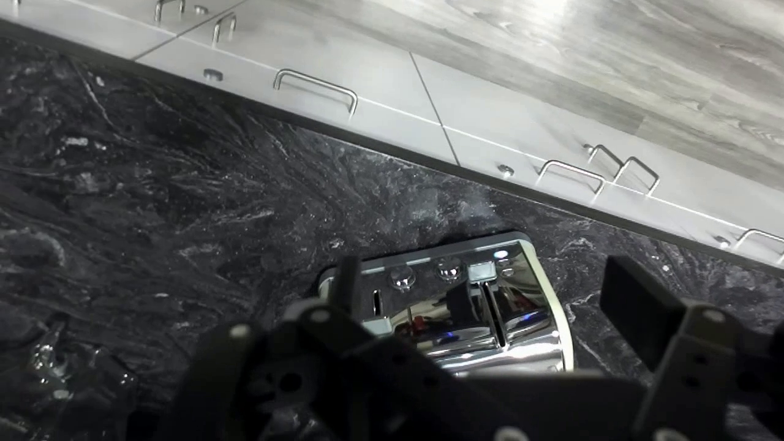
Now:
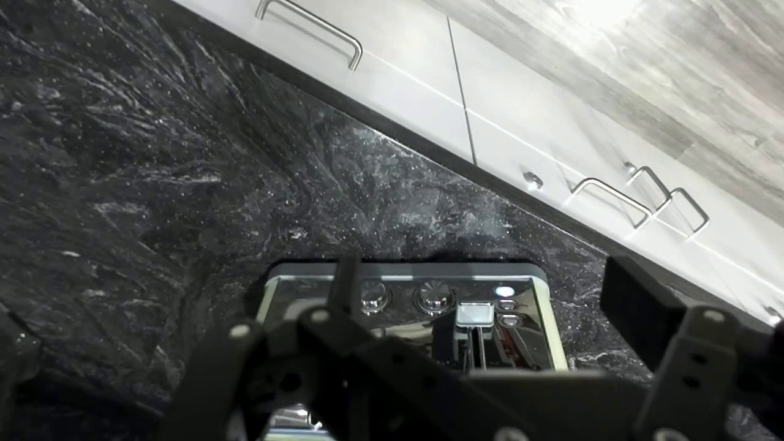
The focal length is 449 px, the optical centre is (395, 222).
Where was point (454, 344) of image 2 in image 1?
[470, 300]
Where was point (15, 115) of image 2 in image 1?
[118, 193]
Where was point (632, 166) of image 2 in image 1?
[590, 147]
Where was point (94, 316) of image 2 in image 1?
[181, 346]
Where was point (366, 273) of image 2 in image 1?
[393, 263]
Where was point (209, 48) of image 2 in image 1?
[257, 118]
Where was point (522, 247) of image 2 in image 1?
[507, 220]
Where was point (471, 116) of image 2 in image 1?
[448, 130]
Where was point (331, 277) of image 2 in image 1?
[367, 272]
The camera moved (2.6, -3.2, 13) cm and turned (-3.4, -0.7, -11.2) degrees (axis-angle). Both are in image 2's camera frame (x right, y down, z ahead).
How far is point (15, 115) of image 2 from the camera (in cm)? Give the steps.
Match in image 1: (118, 193)
Lens distortion: small
With the camera's turn undone = (118, 193) rotated by (3.4, 0.7, 11.2) degrees = (136, 114)
Disparity in x = 136 − 15 = 121 px
Pixels from centre = 136 − 395 = -259 px
Depth = (focal length × move right − pixels from centre × move ahead) / disparity = (449 × 2.6 − (-259) × 13) / 121 = (1167.4 − (-3367)) / 121 = 4534.4 / 121 = 37.5 cm
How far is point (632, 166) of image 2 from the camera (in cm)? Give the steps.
Match in image 1: (590, 147)
Lens distortion: small
With the camera's turn undone = (590, 147) rotated by (3.4, 0.7, 11.2) degrees = (612, 160)
Disparity in x = 612 − 632 = -20 px
Pixels from centre = 612 − 395 = 217 px
Depth = (focal length × move right − pixels from centre × move ahead) / disparity = (449 × 2.6 − 217 × 13) / (-20) = (1167.4 − 2821) / (-20) = -1653.6 / (-20) = 82.7 cm
